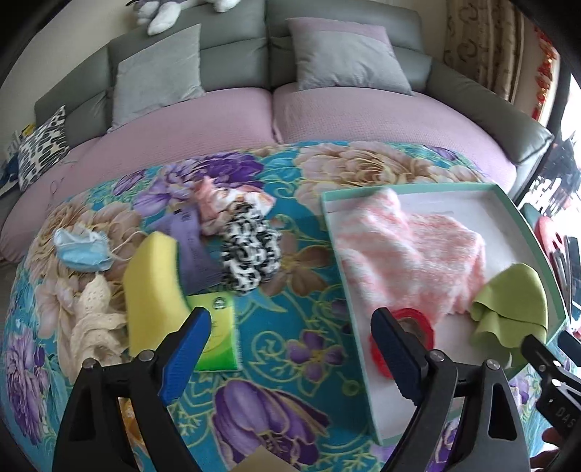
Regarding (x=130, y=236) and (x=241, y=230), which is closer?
(x=241, y=230)

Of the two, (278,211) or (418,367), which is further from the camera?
(278,211)

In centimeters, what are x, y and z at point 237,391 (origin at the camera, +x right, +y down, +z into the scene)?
(-4.1, 11.1, 14.7)

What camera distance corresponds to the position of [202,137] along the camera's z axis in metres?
0.389

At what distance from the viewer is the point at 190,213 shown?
8.56 inches

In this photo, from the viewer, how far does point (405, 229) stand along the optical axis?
204 mm

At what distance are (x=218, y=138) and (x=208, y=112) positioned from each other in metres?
0.167

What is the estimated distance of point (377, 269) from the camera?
0.586 ft

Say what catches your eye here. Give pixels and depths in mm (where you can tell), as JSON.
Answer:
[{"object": "tray", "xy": [336, 254]}, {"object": "tabletop", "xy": [291, 349], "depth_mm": 165}]

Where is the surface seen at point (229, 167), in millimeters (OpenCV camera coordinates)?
(-89, -121, 305)

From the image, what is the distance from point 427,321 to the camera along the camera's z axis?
0.148m

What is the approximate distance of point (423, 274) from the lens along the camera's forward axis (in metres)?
0.158

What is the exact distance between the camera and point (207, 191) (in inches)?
8.44

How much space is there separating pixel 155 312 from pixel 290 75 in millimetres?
906

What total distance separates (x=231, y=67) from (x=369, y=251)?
867 millimetres

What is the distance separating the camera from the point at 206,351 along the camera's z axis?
0.474ft

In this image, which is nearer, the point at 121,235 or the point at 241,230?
the point at 241,230

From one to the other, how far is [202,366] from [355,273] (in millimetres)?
141
